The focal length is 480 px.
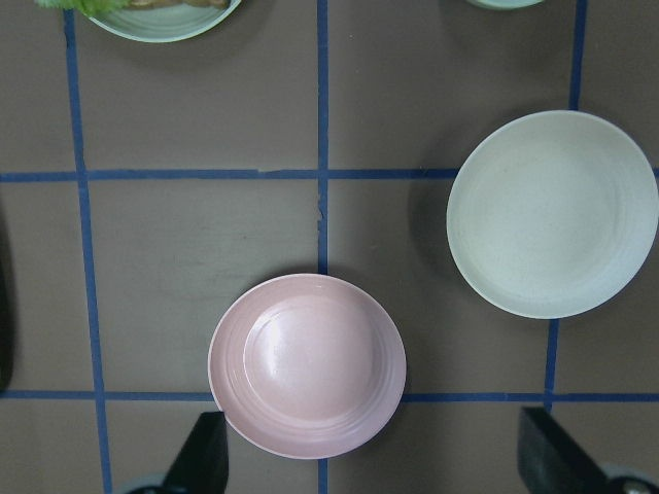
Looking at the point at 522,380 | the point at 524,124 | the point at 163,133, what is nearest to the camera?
the point at 524,124

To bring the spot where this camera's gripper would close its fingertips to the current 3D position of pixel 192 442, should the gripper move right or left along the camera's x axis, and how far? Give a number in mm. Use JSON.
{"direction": "left", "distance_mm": 50}

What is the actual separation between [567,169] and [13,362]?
0.611 meters

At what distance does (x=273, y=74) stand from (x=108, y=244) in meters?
0.241

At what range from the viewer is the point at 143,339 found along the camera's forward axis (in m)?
0.510

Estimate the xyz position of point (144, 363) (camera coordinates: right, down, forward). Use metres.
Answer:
(-0.202, 0.124, 0.515)

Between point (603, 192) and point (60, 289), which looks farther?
point (60, 289)

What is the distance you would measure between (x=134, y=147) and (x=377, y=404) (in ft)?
1.188

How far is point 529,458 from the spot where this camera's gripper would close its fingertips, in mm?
50

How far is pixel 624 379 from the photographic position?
1.667 ft

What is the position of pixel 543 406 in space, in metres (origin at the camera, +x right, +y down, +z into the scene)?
(0.228, 0.170, 0.516)

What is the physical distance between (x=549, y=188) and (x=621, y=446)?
0.300 m

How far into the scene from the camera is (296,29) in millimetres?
453

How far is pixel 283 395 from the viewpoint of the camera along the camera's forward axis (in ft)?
1.693

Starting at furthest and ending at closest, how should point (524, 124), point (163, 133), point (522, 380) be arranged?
point (522, 380)
point (163, 133)
point (524, 124)

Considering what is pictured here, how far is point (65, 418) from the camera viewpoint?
52.8 centimetres

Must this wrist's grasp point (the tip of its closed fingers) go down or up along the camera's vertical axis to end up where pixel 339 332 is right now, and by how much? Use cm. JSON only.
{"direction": "down", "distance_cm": 3.1}

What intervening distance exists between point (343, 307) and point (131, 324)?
226 mm

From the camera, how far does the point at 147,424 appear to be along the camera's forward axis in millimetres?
528

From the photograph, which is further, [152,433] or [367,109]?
[152,433]

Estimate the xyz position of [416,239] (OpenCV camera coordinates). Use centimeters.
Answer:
(8.6, -1.0, 48.6)

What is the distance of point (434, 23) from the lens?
45.0cm

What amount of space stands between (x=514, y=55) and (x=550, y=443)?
42.0cm

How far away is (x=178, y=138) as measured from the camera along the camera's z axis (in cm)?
47.2

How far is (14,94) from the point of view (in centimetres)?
46.7

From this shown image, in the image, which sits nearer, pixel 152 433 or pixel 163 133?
pixel 163 133

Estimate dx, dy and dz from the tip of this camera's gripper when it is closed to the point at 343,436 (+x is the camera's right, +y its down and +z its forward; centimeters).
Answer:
(0.0, 14.4, 35.1)
